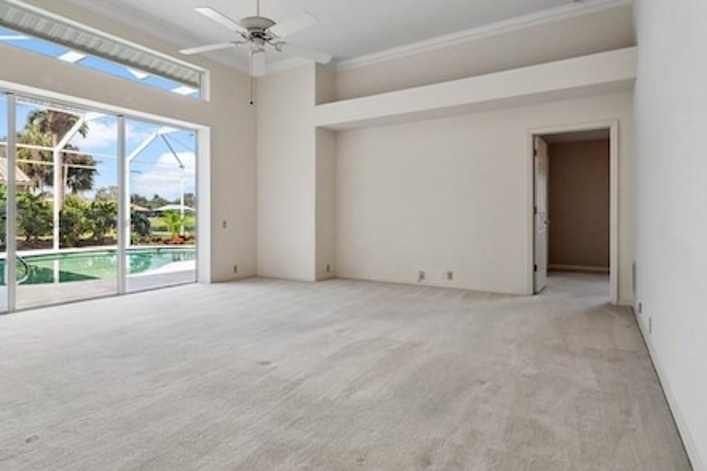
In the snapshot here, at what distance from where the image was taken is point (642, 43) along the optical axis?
417cm

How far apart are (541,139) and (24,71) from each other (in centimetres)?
644

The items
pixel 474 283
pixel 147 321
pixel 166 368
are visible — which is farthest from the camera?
pixel 474 283

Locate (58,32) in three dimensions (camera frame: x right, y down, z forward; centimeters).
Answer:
(-344, -236, 480)

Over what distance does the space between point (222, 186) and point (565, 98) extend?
16.4 ft

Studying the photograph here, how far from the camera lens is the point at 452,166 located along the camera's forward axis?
6511 millimetres

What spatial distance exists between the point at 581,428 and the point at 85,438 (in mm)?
2514

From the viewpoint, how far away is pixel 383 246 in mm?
7162

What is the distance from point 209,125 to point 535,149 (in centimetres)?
471

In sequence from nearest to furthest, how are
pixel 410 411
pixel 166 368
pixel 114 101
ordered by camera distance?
pixel 410 411
pixel 166 368
pixel 114 101

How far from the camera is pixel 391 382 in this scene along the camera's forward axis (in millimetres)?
2991

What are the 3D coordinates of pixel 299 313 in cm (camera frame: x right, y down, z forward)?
(-62, 86, 489)

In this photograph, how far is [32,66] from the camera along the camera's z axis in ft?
14.8

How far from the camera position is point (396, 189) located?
6.99 m

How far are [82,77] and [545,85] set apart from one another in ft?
17.9

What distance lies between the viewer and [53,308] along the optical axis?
490cm

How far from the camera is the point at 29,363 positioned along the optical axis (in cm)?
316

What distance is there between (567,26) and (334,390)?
5.32m

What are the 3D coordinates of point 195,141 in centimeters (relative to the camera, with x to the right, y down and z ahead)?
(-254, -151, 685)

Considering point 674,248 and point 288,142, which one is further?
point 288,142

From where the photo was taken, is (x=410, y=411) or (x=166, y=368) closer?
(x=410, y=411)

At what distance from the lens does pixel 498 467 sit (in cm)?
203

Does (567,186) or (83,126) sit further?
(567,186)
